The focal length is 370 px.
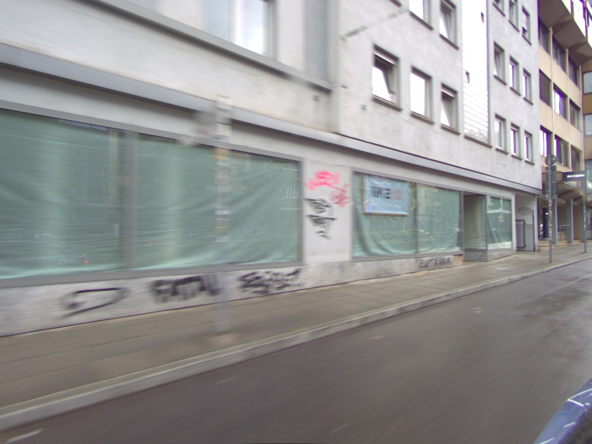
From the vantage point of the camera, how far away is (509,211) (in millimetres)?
15661

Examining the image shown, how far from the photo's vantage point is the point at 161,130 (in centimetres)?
559

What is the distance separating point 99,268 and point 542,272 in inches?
453

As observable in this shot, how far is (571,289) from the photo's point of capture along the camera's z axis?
8463mm

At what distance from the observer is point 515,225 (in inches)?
621

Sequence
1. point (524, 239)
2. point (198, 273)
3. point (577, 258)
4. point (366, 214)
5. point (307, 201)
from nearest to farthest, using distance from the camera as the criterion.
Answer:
point (198, 273)
point (307, 201)
point (366, 214)
point (577, 258)
point (524, 239)

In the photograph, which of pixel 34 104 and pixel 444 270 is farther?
pixel 444 270

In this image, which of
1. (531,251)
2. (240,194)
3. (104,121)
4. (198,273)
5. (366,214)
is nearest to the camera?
(104,121)

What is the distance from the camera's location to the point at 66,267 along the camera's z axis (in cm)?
480

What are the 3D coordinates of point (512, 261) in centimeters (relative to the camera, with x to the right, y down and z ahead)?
(775, 135, 1346)

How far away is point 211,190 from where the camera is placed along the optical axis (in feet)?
20.5

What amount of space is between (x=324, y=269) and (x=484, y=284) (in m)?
3.68

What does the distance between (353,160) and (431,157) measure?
3.58 metres

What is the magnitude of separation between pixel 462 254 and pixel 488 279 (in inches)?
243

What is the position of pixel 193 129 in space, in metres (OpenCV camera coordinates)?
(-1.65, -1.43, 5.82)

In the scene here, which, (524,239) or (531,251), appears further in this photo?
(524,239)

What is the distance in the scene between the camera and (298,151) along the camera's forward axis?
755cm

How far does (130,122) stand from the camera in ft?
17.4

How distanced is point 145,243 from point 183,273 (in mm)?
741

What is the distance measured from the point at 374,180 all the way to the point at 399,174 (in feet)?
3.47

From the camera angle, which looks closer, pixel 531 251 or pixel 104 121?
pixel 104 121

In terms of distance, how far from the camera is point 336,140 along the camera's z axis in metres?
8.04

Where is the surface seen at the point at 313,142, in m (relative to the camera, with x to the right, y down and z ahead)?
(0.37, -1.64, 7.87)
